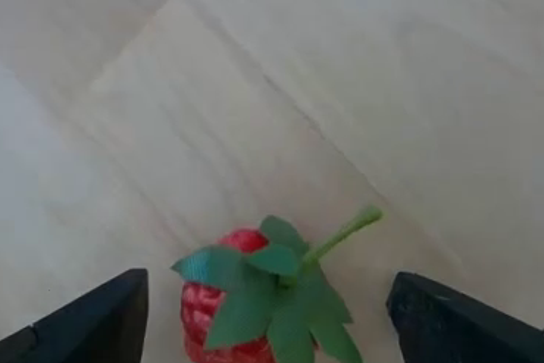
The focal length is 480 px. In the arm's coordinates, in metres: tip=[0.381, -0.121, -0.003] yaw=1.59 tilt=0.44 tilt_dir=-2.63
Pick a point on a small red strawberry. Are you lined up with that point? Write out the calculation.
Small red strawberry: pixel (263, 307)
Where the gripper would land: (274, 290)
Offset right in the picture ~ 0.001 m
Offset up in the picture ~ -0.001 m
Picture right, in the arm's axes = (cos(yaw), sin(yaw)) = (cos(1.59), sin(1.59)) = (-0.019, 1.000)
Picture up, in the arm's axes = (-sin(yaw), cos(yaw)) = (-1.000, -0.019)
Move = offset right * picture right + offset up * picture up = 0.001 * (-0.019, 1.000) + (-0.001) * (-1.000, -0.019) = (0.001, 0.001) m
New position = tip + move = (0.381, -0.121) + (0.001, 0.001) = (0.382, -0.120) m
Length of the move = sqrt(0.001**2 + 0.001**2) = 0.001 m
Lined up (within 0.02 m)? 0.001 < 0.02, so yes
